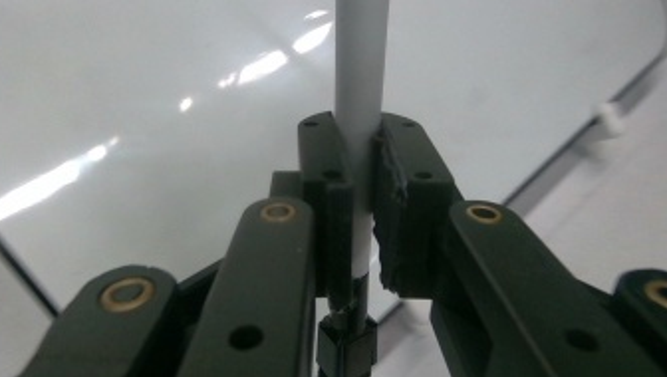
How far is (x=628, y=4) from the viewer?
0.28 m

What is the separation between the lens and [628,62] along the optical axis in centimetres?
27.7

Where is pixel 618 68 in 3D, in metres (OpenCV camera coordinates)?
(0.179, -0.076, 0.272)

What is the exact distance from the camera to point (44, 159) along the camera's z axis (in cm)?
13.8

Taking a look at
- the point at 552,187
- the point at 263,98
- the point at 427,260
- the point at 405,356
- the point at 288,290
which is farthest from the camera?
the point at 552,187

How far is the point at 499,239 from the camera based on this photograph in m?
0.07

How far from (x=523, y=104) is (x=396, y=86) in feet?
0.27

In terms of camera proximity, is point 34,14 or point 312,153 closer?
point 312,153

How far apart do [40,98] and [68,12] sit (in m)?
0.03

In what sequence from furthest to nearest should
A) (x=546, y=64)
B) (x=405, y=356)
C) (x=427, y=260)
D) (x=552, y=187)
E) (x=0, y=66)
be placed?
(x=552, y=187), (x=546, y=64), (x=405, y=356), (x=0, y=66), (x=427, y=260)

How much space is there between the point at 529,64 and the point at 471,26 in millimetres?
43

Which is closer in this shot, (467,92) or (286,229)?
(286,229)

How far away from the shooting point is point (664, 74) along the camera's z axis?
0.33m

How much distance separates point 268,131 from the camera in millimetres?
171

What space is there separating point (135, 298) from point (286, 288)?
22 mm

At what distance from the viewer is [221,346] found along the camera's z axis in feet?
0.17

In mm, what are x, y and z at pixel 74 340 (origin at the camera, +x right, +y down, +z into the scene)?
(-33, 19, 54)

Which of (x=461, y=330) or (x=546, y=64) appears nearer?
(x=461, y=330)

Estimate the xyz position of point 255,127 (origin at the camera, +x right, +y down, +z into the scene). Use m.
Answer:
(-0.031, -0.024, 0.169)

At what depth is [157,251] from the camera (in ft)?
0.50

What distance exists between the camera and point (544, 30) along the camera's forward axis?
243mm

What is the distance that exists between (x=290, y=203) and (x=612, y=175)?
0.26 metres

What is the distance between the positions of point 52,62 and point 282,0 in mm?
88
